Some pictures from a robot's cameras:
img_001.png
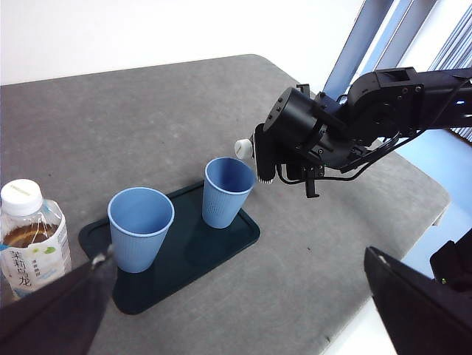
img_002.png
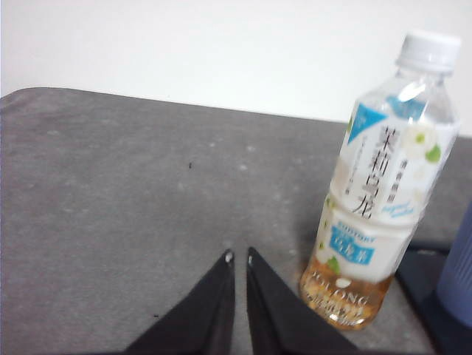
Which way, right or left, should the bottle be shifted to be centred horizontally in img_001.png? Right
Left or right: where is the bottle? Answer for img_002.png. Right
